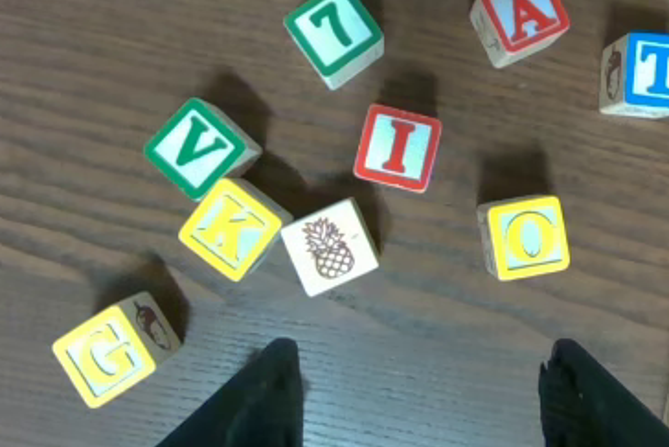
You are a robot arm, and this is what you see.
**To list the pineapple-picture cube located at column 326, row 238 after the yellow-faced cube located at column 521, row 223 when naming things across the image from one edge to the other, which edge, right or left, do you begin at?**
Right

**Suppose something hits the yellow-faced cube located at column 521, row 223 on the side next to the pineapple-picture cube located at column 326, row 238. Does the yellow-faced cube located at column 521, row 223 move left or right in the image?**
Right

